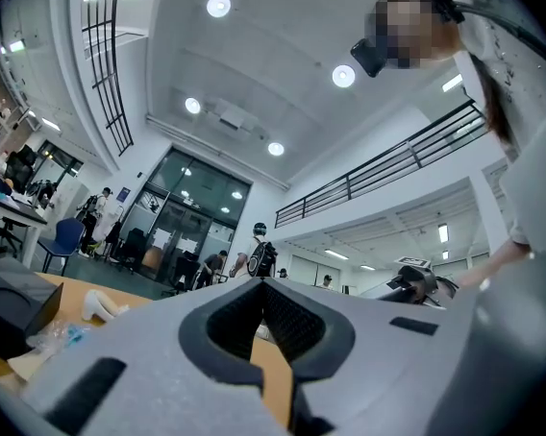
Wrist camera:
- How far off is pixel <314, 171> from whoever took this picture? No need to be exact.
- Around 189 in
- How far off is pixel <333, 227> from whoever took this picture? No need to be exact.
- Around 131 in
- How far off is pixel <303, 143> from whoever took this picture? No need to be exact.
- Around 172 in
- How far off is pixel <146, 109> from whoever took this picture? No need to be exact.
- Around 116 in
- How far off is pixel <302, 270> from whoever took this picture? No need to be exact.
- Around 212 in
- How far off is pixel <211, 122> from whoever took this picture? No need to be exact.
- Around 158 in
